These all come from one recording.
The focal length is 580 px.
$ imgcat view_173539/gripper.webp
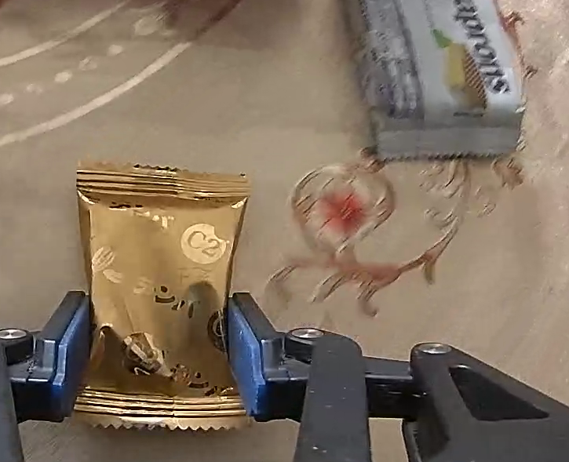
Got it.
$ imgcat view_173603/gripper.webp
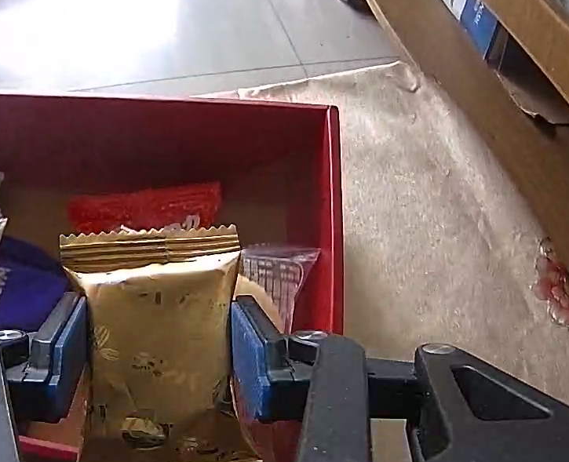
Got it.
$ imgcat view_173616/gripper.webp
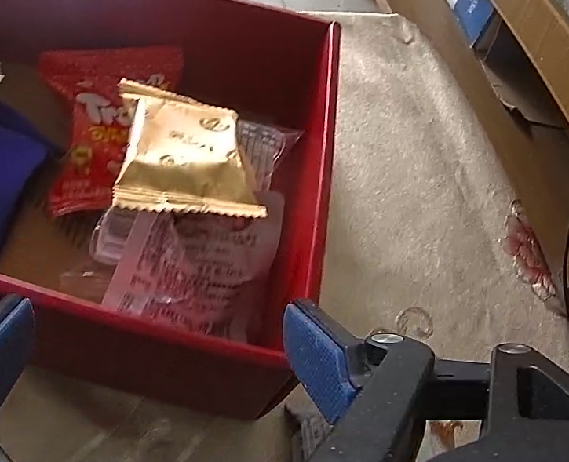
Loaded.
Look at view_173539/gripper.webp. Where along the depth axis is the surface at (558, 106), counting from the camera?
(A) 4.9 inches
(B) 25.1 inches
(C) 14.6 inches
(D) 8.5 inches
D
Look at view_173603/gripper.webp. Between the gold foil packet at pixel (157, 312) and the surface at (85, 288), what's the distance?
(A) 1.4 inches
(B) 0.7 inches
B
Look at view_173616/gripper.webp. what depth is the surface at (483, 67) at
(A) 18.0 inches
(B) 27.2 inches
B
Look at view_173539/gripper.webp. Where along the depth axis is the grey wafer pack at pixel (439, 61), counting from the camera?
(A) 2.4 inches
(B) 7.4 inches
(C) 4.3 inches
B
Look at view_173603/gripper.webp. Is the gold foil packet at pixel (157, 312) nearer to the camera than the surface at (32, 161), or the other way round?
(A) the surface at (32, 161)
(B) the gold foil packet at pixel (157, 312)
B
